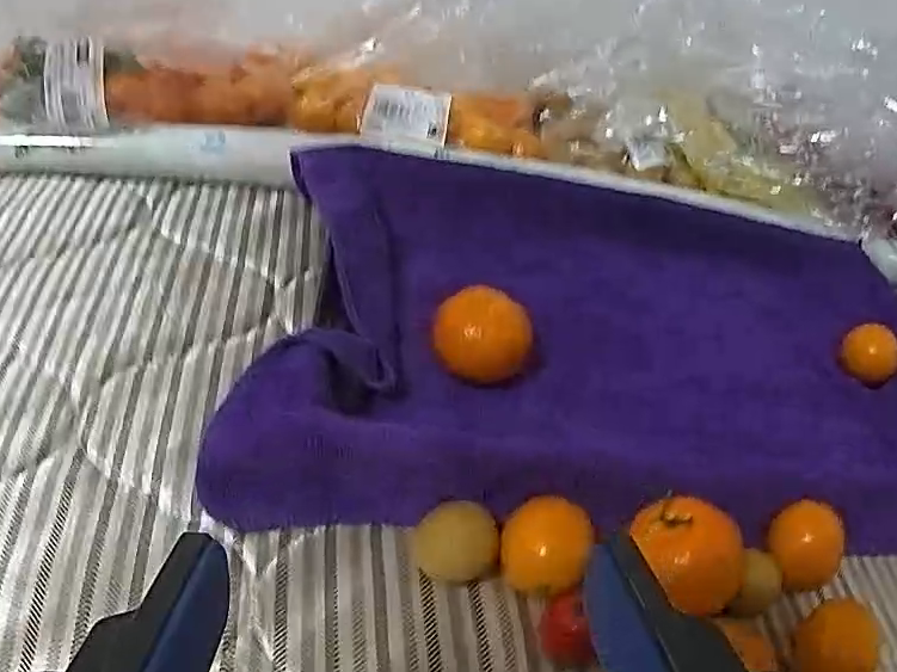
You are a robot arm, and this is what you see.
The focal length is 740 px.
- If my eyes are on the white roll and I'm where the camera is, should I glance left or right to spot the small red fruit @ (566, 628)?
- right
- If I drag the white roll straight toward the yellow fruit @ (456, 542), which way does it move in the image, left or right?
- right
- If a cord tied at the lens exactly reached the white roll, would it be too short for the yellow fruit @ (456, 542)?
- no
